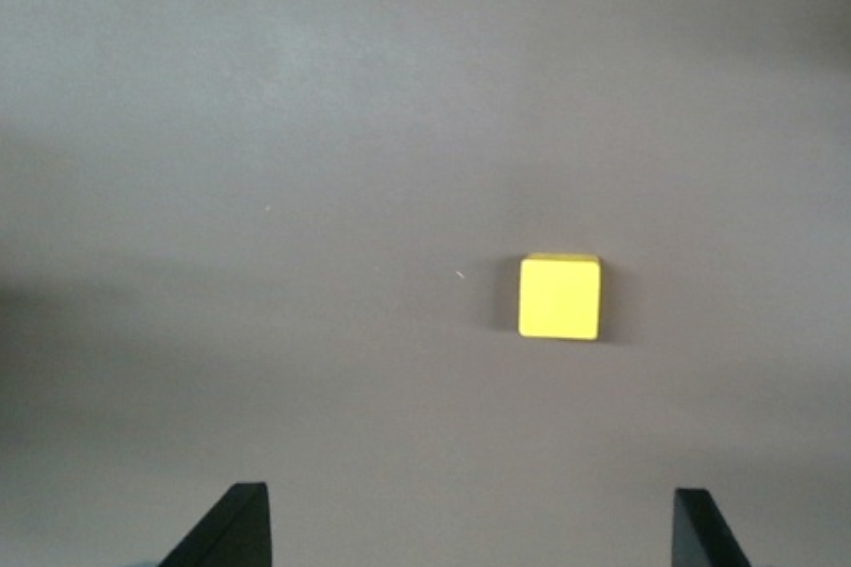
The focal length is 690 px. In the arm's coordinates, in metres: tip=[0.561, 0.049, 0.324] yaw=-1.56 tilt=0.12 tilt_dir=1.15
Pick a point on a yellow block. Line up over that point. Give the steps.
Yellow block: at (560, 287)
Where the gripper would land: (548, 320)
Offset right in the image: about 0.008 m
Offset up in the image: about 0.021 m
Image right, in the arm's axes = (cos(yaw), sin(yaw)) = (cos(-1.56), sin(-1.56)) = (0.011, -1.000)
Image up, in the arm's axes = (-sin(yaw), cos(yaw)) = (1.000, 0.011)
Move = offset right * image right + offset up * image up = 0.008 * (0.011, -1.000) + 0.021 * (1.000, 0.011) = (0.021, -0.008) m
Goal = tip + move = (0.561, 0.049) + (0.021, -0.008) = (0.582, 0.041) m
Length of the move = sqrt(0.021^2 + (-0.008)^2) = 0.022 m
Lined up to begin with (within 0.02 m)? 0.022 >= 0.02, so no
